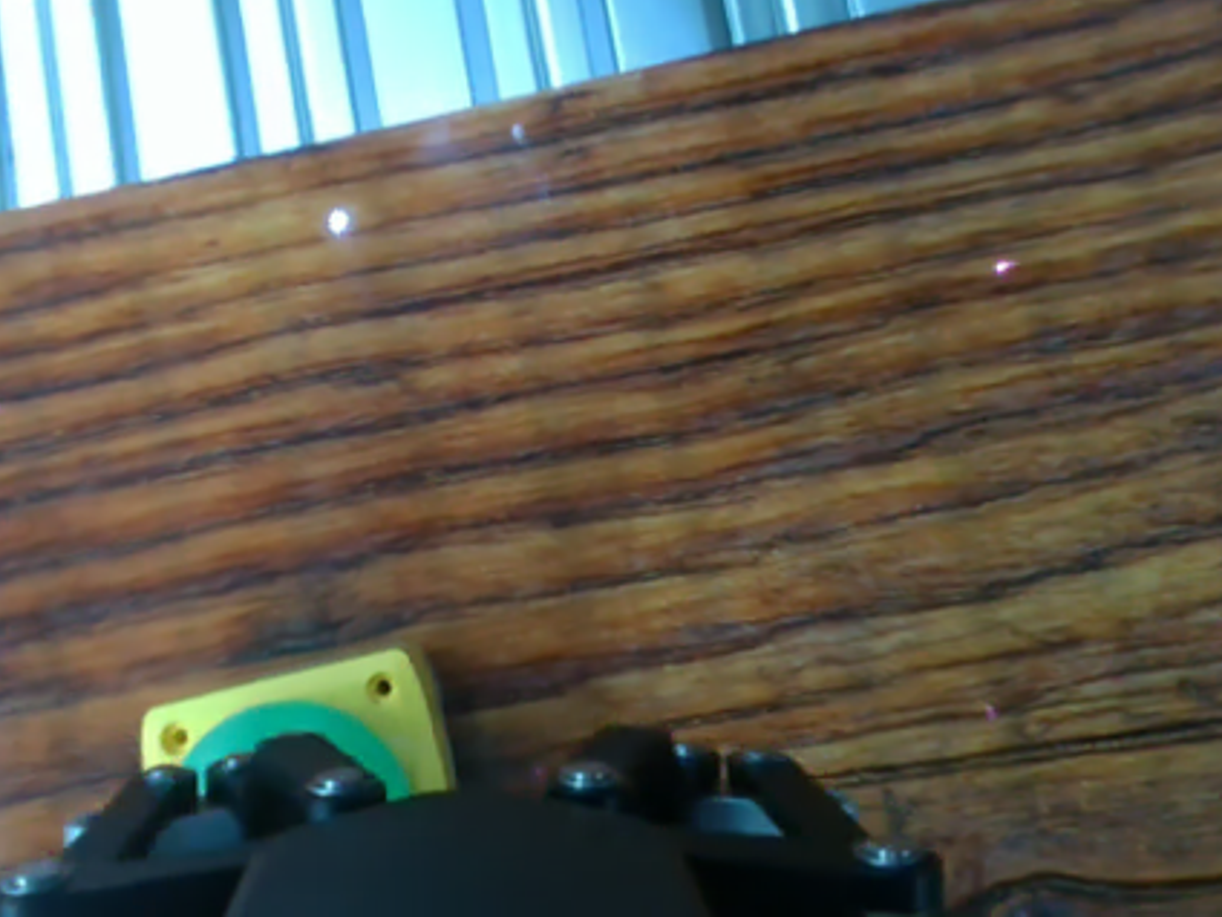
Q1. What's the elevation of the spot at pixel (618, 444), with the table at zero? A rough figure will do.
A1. It's 0 millimetres up.

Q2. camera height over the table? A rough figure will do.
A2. It's 398 millimetres up.

